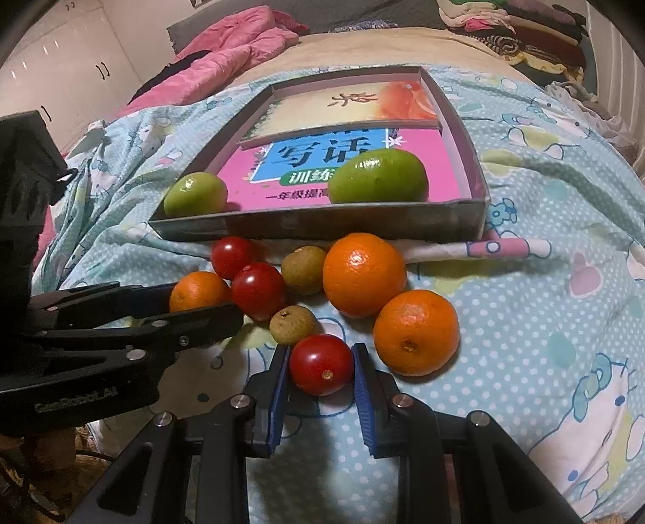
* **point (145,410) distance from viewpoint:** 4.5 inches
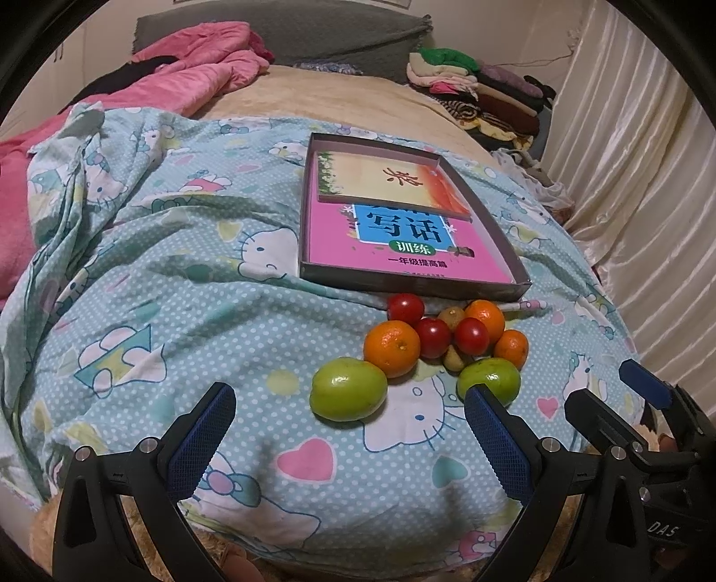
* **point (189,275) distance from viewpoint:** 7.6 inches
